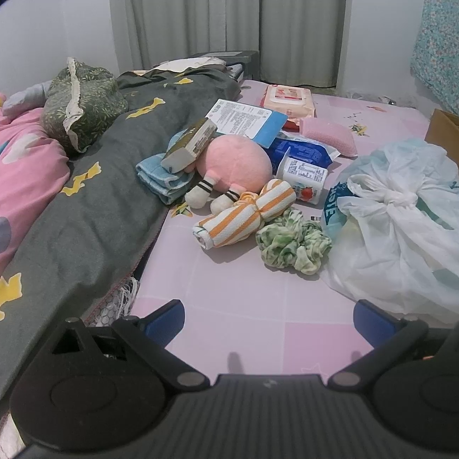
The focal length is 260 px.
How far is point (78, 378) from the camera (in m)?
0.049
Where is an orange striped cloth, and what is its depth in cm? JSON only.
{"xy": [253, 209], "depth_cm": 27.5}
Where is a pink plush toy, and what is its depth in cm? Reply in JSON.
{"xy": [234, 166], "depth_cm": 29.8}
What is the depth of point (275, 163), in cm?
34.5
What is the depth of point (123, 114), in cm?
44.9
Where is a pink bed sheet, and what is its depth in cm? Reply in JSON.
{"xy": [255, 319], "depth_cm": 23.2}
